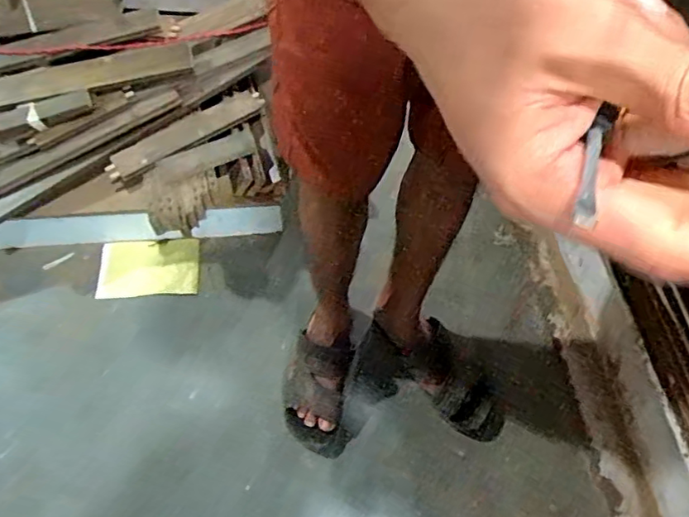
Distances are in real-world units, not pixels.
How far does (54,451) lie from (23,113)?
587 millimetres

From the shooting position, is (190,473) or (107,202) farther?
(107,202)

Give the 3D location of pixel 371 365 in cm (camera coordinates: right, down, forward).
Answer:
(4.8, 18.9, 104.2)

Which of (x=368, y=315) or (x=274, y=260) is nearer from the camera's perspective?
(x=368, y=315)

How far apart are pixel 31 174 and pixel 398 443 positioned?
2.554 ft

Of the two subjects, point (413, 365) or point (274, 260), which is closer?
point (413, 365)

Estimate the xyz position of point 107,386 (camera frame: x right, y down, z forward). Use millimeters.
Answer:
(-416, 225, 1036)

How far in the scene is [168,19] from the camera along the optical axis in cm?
115.9

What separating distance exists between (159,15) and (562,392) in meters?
1.040

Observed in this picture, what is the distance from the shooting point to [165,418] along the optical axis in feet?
3.382

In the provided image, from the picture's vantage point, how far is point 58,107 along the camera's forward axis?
1.052 meters

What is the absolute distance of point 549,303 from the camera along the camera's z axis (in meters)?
1.120

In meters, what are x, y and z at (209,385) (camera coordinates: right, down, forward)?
(-0.245, 0.231, 1.071)

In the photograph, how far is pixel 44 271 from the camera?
1149mm

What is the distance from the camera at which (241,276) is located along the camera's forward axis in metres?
1.159

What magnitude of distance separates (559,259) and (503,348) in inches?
8.31

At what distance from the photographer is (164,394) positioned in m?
1.044

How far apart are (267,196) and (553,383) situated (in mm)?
629

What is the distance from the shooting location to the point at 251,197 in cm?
110.6

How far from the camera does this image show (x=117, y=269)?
1.152 metres

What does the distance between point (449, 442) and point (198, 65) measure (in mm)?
841
